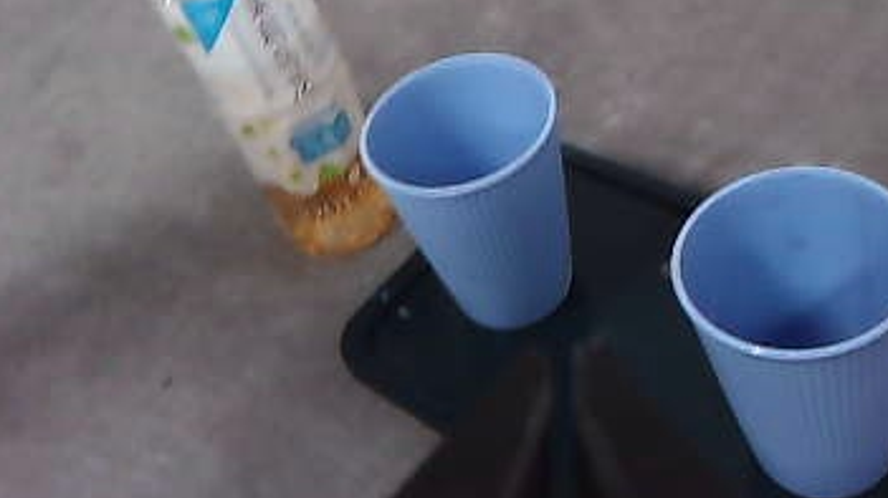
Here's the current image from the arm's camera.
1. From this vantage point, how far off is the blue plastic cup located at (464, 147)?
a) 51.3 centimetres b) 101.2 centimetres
a
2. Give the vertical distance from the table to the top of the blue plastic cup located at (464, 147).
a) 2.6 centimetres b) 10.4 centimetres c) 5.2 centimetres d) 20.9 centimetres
b
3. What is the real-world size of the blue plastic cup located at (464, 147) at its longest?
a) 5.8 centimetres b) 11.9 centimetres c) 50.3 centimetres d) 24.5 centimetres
b
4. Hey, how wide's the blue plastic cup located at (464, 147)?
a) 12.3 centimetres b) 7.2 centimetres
b
